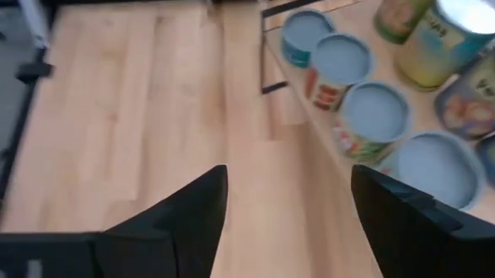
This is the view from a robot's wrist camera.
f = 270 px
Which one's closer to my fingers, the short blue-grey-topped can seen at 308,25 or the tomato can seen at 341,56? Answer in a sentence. The tomato can — that one's closer.
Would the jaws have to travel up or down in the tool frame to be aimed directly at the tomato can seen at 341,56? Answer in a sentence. You'd move up.
